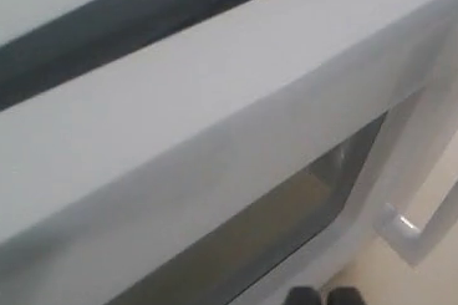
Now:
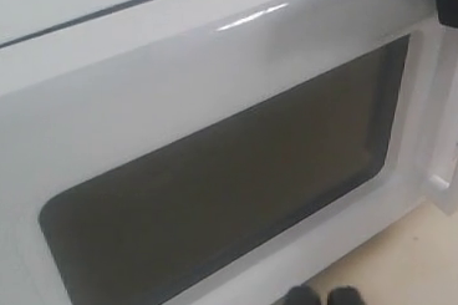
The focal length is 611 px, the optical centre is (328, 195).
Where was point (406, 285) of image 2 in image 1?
out of view
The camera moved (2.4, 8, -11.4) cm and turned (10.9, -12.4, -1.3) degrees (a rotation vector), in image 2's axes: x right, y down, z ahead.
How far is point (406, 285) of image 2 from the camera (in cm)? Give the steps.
In image 1: out of view, so can't triangulate
Depth: about 48.3 cm
